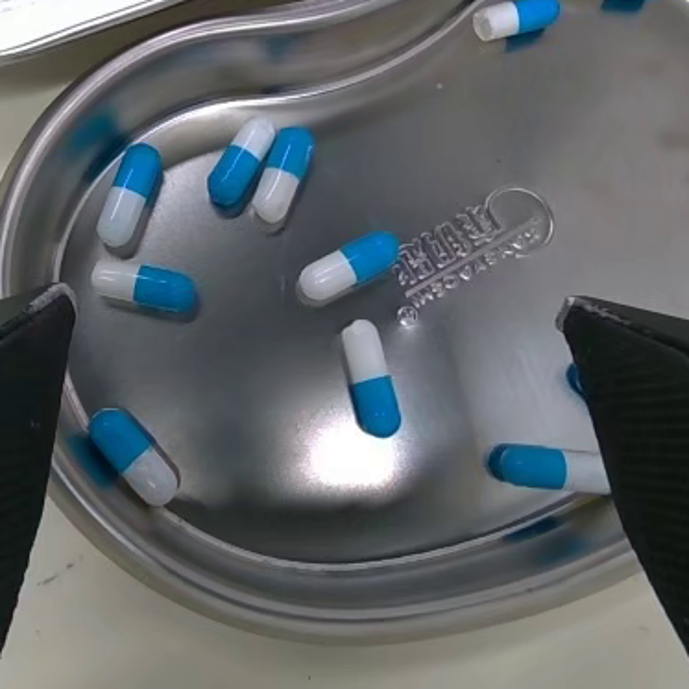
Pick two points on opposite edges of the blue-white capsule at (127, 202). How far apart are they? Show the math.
Physical size ≈ 2.1 cm
Opposite edges: (111, 246), (150, 146)
Size in pixels = sqrt((150 - 111)^2 + (246 - 146)^2) = 107 px
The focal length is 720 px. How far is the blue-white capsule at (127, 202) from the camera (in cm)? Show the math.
Depth = focal length * physical size / size in pixels = 720 * 2.1 / 107 = 14.1 cm
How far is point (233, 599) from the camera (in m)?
0.112
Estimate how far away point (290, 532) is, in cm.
13.1
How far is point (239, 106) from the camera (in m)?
0.150
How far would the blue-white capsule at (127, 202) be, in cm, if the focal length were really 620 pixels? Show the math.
Depth = focal length * physical size / size in pixels = 620 * 2.1 / 107 = 12.2 cm
